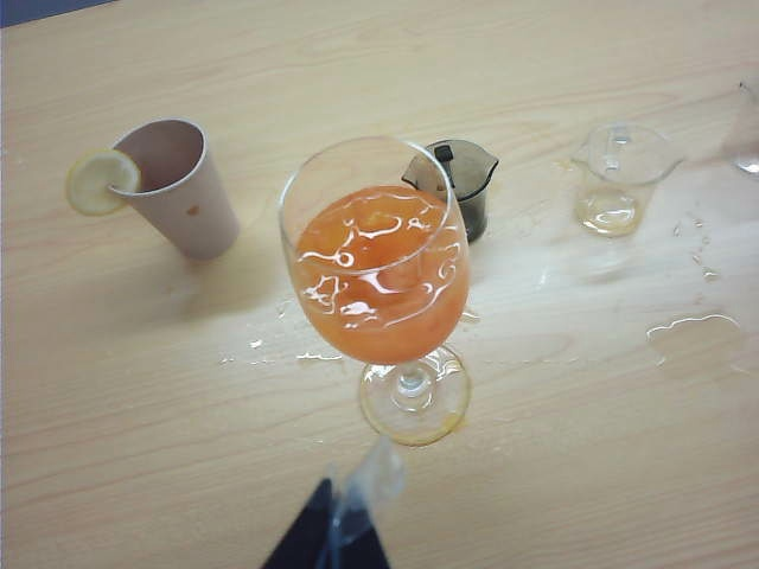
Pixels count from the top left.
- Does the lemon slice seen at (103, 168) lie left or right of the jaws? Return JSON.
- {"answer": "left"}
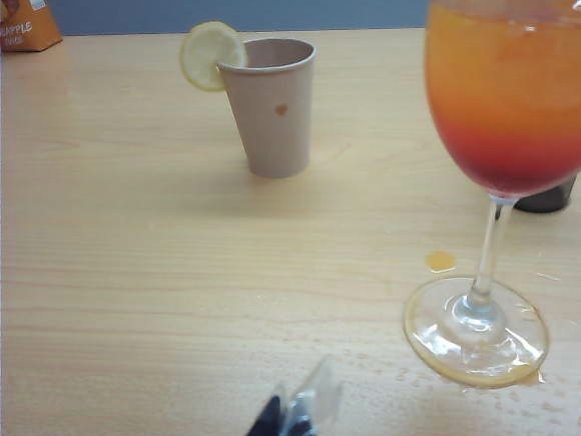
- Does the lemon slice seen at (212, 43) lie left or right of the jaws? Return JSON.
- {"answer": "left"}
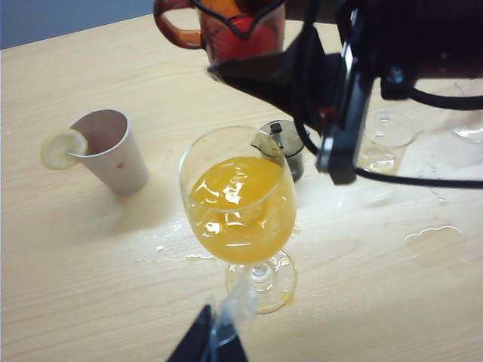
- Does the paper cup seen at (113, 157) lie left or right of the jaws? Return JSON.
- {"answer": "left"}
